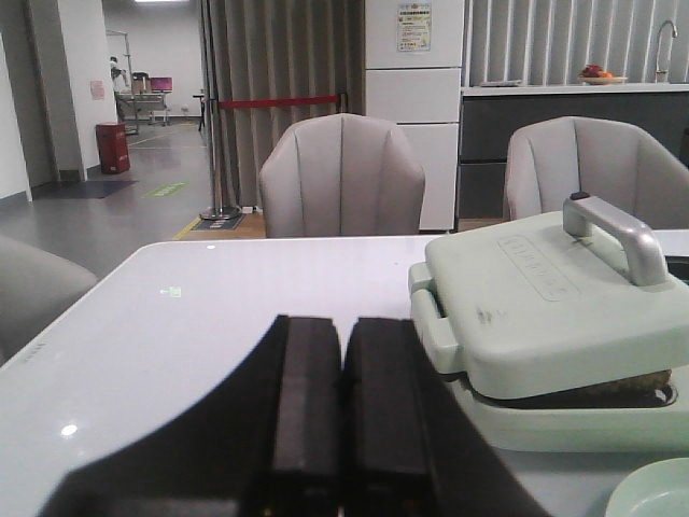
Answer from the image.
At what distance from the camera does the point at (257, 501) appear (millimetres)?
67 millimeters
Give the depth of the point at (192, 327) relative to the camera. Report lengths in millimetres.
621 millimeters
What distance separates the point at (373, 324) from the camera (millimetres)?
110 millimeters
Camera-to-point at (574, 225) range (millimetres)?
487 millimeters
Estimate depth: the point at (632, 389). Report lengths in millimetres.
377 millimeters
